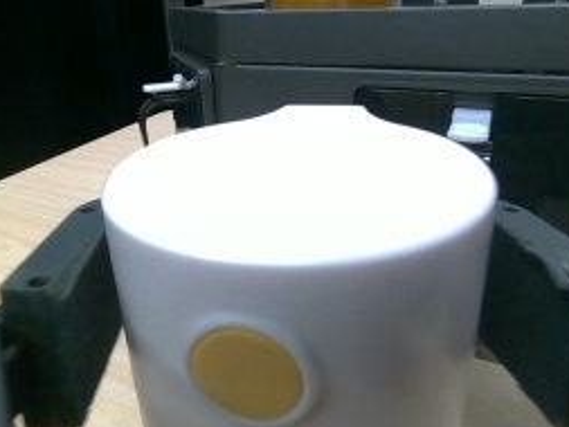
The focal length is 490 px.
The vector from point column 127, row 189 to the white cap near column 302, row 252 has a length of 0.030 m.
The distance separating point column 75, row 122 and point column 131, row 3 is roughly 0.416 m.
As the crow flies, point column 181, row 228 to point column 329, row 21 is 0.123 m.
